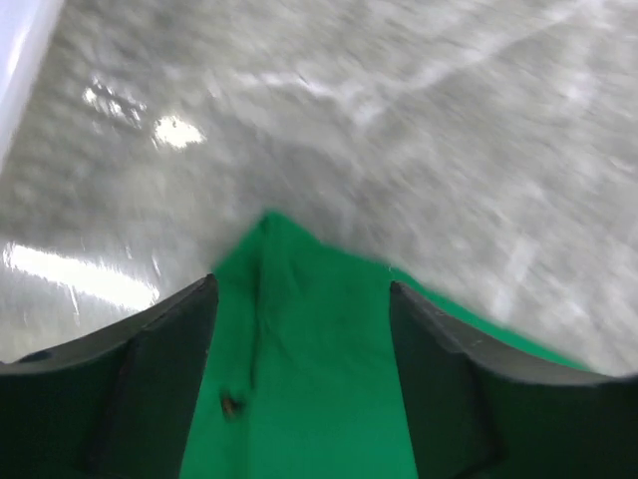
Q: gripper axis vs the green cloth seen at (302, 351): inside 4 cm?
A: No
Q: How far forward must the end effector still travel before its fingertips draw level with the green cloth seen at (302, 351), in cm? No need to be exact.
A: 1
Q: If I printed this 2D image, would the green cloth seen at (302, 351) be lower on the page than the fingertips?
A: Yes
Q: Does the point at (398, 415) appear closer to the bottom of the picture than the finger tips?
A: Yes
